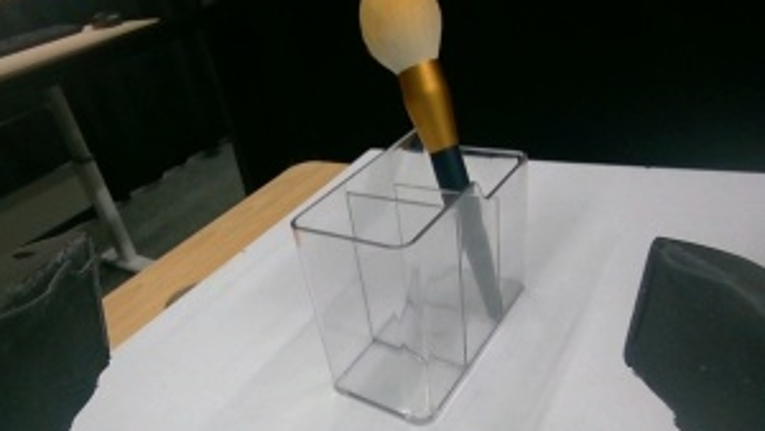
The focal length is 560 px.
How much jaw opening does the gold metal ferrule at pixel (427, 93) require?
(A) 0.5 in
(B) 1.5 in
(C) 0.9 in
(C)
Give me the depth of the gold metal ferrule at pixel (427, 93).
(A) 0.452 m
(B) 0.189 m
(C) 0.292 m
(C)
